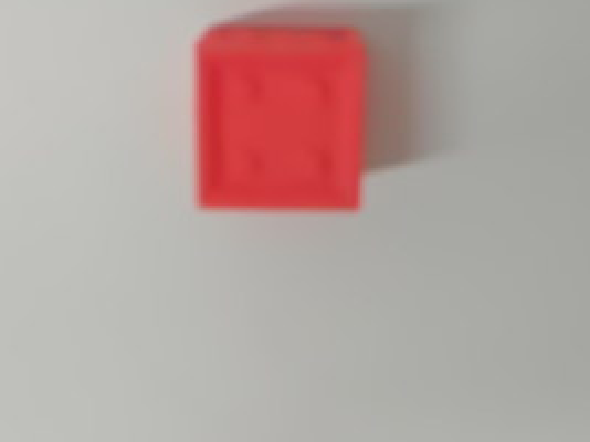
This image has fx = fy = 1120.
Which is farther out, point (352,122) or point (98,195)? Point (98,195)
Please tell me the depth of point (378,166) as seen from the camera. 413 millimeters
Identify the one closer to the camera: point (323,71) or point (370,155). Point (323,71)
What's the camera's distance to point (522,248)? 421 millimeters
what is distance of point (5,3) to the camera 398 millimeters
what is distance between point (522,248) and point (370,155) 68 millimeters
